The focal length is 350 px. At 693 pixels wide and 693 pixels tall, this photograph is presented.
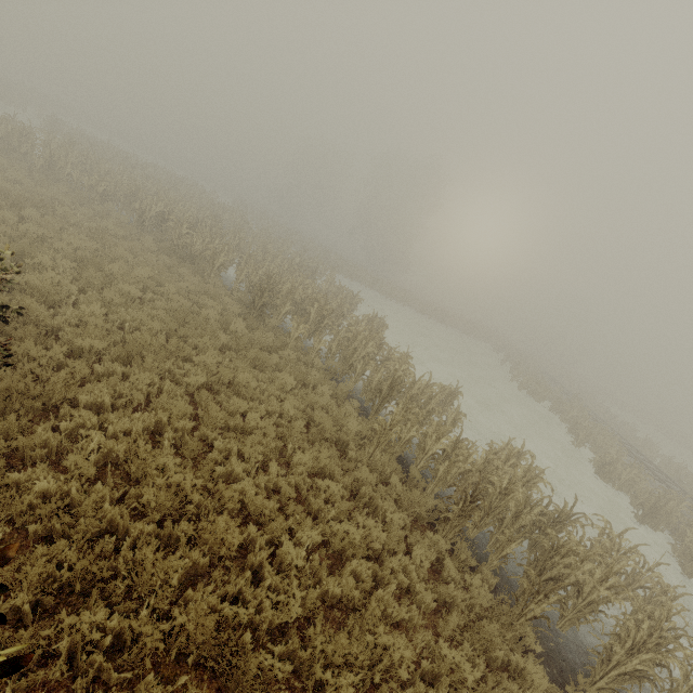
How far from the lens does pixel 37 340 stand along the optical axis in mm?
6691

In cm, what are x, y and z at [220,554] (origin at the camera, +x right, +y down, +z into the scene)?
(-170, 281, 467)

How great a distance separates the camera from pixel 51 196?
1502 centimetres

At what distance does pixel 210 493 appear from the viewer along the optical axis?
5.53 meters

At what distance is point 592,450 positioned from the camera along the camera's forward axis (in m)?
21.4

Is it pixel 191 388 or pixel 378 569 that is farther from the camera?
pixel 191 388

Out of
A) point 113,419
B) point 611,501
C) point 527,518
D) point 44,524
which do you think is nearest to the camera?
point 44,524

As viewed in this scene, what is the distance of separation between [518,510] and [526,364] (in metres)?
33.5

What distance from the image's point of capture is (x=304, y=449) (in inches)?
315

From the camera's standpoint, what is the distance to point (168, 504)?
503 centimetres

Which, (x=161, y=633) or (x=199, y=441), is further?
(x=199, y=441)

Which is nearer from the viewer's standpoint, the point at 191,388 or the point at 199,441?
the point at 199,441

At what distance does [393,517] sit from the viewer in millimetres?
7055

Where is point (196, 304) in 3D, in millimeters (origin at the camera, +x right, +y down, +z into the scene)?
(-5468, -1520, 12633)

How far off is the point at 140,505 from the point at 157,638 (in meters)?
2.09

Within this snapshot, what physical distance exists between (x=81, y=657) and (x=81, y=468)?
2298mm

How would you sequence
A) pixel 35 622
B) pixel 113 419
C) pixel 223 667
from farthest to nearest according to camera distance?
pixel 113 419 > pixel 223 667 > pixel 35 622

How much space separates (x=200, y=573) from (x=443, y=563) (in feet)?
15.3

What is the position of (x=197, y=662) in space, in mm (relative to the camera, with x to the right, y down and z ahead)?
(-1678, 3558, 3906)
